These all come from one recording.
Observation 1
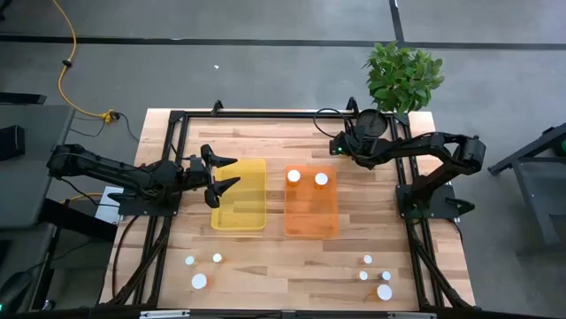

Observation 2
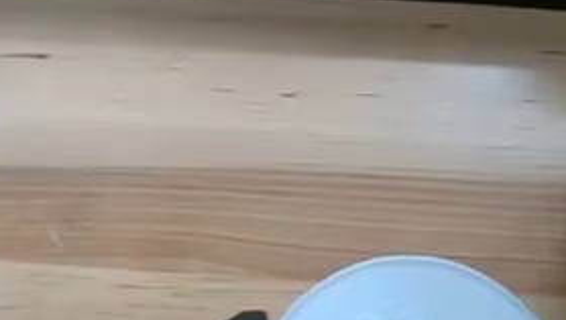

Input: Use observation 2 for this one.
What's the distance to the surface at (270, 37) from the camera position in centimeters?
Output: about 21.9 centimetres
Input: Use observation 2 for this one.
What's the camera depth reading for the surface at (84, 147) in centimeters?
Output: about 20.2 centimetres
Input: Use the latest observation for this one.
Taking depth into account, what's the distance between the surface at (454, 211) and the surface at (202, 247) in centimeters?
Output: about 6.9 centimetres
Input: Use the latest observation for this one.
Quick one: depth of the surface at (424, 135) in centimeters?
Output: about 19.2 centimetres
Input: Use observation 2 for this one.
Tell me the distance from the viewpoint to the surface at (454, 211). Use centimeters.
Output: about 17.8 centimetres
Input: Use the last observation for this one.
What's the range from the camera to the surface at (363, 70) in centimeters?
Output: about 20.8 centimetres
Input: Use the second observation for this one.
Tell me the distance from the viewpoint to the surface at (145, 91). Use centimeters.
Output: about 21.2 centimetres
